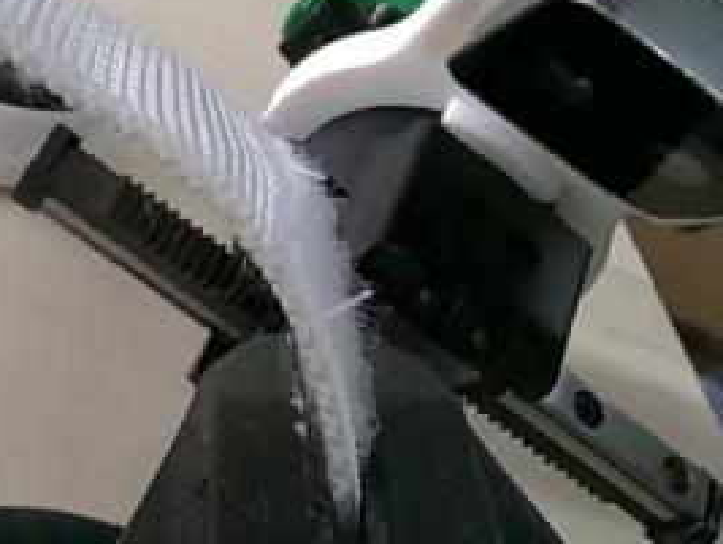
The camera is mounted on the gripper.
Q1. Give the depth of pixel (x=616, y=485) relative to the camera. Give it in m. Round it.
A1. 0.17 m from the camera.

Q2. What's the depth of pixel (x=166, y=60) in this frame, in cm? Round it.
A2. The depth is 7 cm.

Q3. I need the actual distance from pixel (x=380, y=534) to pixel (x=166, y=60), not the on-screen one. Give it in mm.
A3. 35 mm

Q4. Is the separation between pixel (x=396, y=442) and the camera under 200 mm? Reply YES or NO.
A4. YES.

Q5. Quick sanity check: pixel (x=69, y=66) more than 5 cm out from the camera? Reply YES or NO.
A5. YES.

